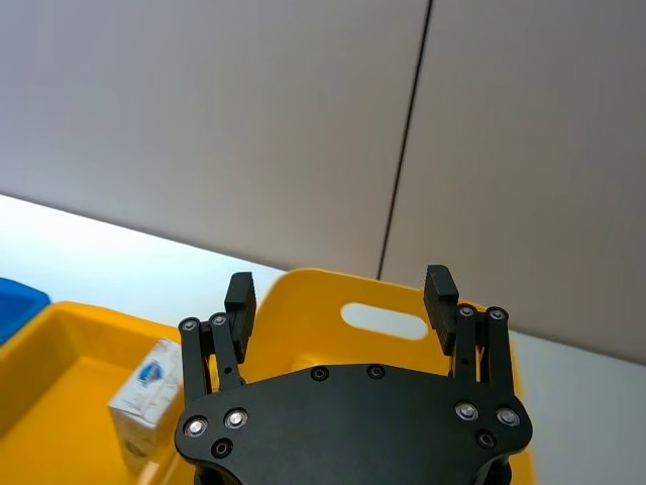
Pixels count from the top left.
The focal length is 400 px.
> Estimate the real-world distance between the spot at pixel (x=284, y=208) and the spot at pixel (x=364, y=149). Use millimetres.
129
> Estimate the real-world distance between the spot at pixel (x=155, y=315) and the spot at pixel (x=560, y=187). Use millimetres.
443
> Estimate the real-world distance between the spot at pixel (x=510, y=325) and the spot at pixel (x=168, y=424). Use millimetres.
375
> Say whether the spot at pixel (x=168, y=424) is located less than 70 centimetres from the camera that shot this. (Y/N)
Y.
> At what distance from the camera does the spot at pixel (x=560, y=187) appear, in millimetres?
346
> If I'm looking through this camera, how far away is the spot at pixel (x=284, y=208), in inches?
18.6
